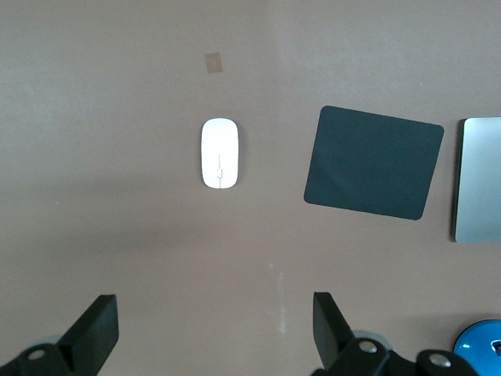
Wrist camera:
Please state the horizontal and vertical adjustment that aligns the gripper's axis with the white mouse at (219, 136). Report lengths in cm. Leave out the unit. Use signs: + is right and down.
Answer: -2.0, -9.1
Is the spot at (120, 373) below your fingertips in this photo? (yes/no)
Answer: yes
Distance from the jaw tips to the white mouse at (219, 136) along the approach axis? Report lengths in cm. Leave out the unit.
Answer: 36.9
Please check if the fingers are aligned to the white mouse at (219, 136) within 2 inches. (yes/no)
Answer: no
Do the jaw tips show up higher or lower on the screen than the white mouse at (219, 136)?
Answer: lower
